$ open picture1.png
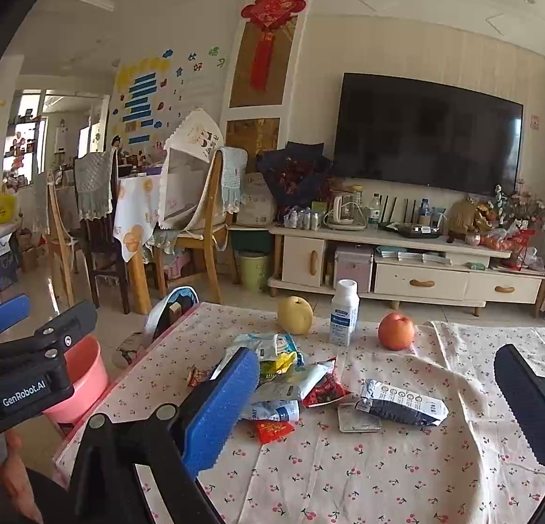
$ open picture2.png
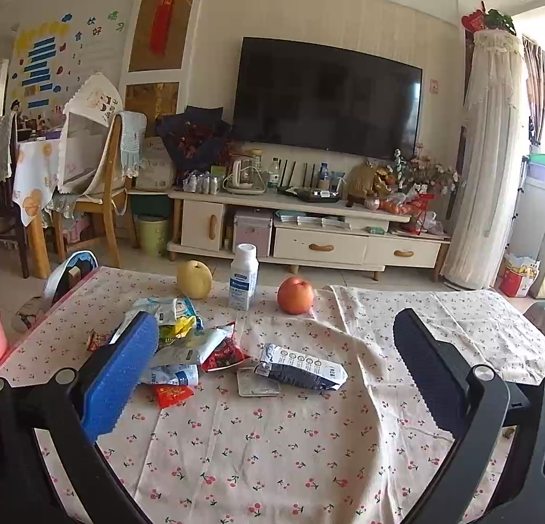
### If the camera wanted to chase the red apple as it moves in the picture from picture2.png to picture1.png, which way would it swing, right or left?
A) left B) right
B

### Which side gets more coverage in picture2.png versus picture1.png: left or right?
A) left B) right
B

